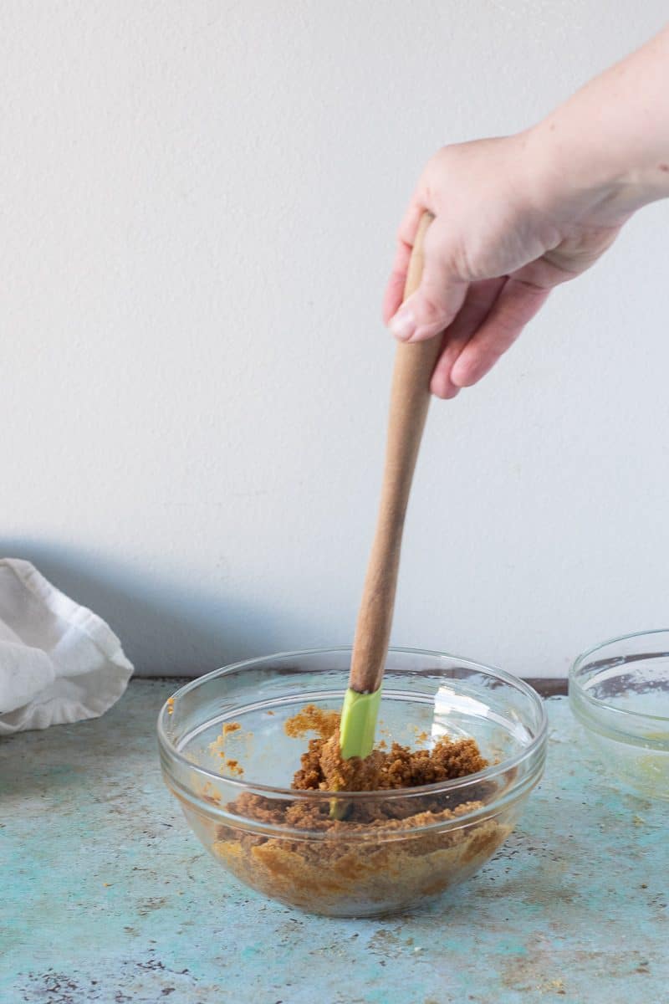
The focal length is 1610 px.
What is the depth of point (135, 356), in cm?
99.0
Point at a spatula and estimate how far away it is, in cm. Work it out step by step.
Location: (388, 526)
Edges: (356, 755), (432, 217)
Apparent size = sqrt((432 - 356)^2 + (755 - 217)^2) = 543 px
Actual size: about 25.8 cm
Distance from the camera = focal length * actual size / apparent size = 1610 * 25.8 / 543 = 76.5 cm
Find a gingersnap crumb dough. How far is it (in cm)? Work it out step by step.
Location: (365, 827)
Edges: (212, 849), (508, 817)
Apparent size = sqrt((508 - 212)^2 + (849 - 817)^2) = 298 px
Actual size: about 13.4 cm
Distance from the camera = focal length * actual size / apparent size = 1610 * 13.4 / 298 = 72.4 cm
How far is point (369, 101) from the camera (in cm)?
94.0
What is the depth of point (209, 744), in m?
0.863
